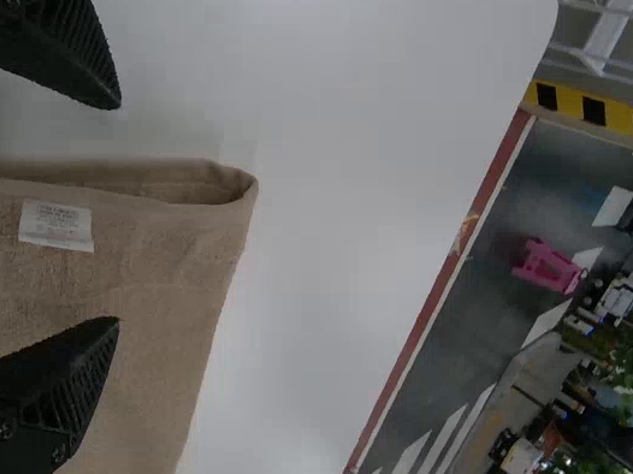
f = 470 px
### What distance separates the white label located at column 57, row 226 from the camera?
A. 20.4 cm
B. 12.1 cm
A

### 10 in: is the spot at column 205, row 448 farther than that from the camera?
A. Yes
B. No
A

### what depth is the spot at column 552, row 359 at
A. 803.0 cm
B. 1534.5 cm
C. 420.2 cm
A

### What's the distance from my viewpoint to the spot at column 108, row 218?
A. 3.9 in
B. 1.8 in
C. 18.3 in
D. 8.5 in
D

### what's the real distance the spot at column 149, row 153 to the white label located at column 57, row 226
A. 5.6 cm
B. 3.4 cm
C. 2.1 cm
A

